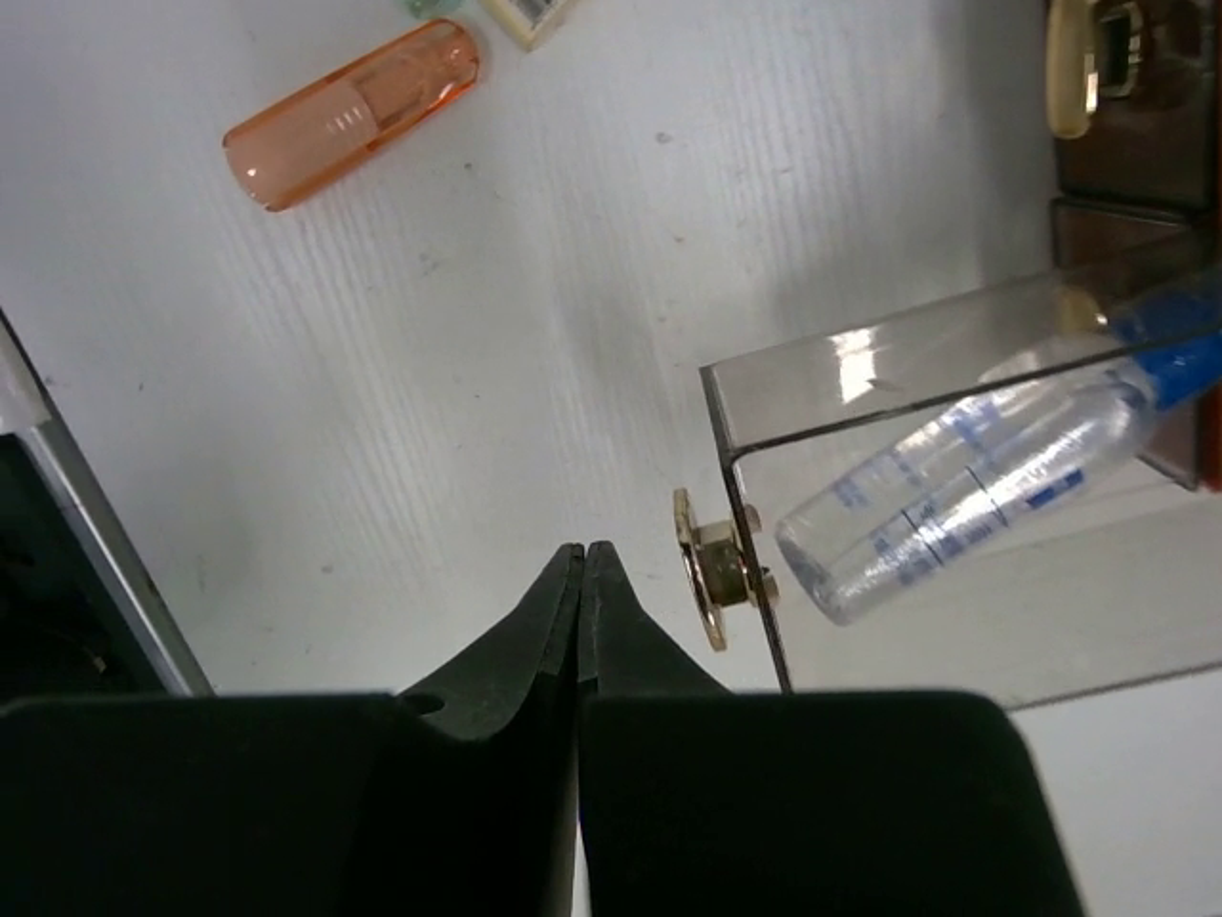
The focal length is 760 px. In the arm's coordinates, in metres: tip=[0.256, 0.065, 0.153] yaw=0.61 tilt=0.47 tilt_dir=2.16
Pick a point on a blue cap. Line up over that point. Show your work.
Blue cap: at (1186, 367)
Spot straight below the gripper: (596, 370)
Gap right in the picture ~ 0.134 m
Gap up in the picture ~ 0.030 m
Picture right, in the arm's axes = (cos(yaw), sin(yaw)) = (cos(0.61), sin(0.61)) = (0.820, 0.573)
Picture up, in the arm's axes = (-sin(yaw), cos(yaw)) = (-0.573, 0.820)
Move = gap right * picture right + gap up * picture up = 0.134 * (0.820, 0.573) + 0.030 * (-0.573, 0.820) = (0.093, 0.101) m
Goal = tip + move = (0.256, 0.065) + (0.093, 0.101) = (0.349, 0.166) m
Length of the move = sqrt(0.093**2 + 0.101**2) = 0.137 m
Lined up before the move (within 0.02 m)? 0.137 >= 0.02, so no
